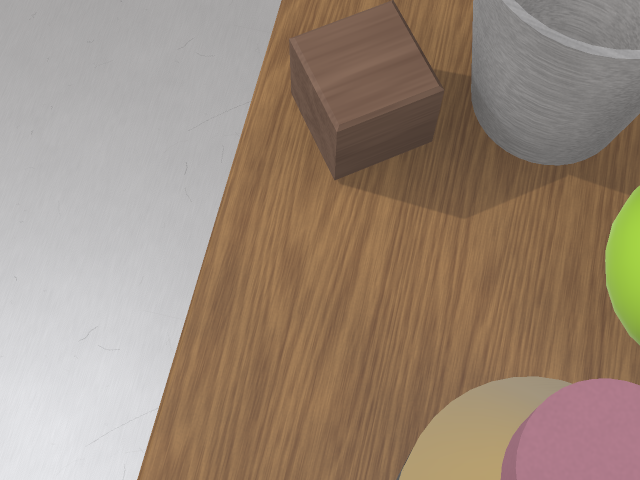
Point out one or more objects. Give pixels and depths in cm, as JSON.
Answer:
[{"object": "cube", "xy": [364, 89], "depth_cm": 32.6}]

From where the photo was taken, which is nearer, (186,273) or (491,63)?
(491,63)

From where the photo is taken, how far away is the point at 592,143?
0.341 meters

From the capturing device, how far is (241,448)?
1.051ft

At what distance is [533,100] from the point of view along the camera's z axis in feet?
1.028

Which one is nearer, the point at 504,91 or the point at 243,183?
the point at 504,91

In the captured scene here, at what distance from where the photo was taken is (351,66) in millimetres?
329

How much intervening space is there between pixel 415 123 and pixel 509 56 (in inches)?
2.01

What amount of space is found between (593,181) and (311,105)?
108mm

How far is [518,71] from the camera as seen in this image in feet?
0.994

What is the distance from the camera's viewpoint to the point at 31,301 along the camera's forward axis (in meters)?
1.099

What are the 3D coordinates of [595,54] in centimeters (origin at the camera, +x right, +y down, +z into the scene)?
(7.7, -5.2, 27.2)

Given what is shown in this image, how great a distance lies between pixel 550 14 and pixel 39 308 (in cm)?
84.7

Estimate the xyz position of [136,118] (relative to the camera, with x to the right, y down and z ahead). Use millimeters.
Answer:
(-224, -148, 1188)

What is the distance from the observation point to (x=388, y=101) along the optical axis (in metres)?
0.324

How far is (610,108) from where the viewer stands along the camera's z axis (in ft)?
1.008

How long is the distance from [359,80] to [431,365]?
9.9cm

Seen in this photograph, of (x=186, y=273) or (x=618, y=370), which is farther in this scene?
(x=186, y=273)
